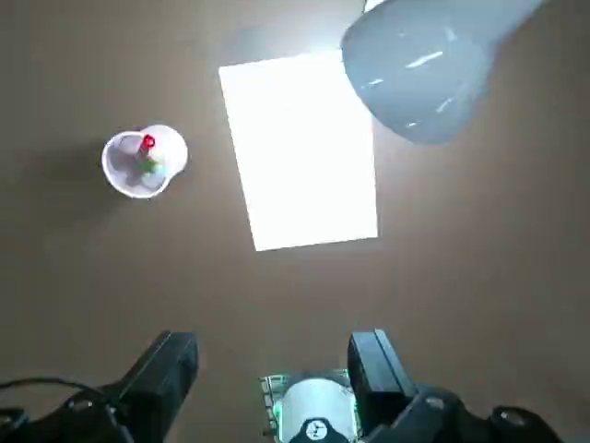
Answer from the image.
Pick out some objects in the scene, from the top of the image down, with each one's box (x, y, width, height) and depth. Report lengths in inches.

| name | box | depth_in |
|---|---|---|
| gray desk lamp | [342, 0, 202, 144] | 8.8 |
| white paper sheet | [219, 51, 158, 199] | 21.4 |
| white cup | [101, 125, 87, 73] | 19.4 |
| red marker | [139, 135, 17, 20] | 16.8 |

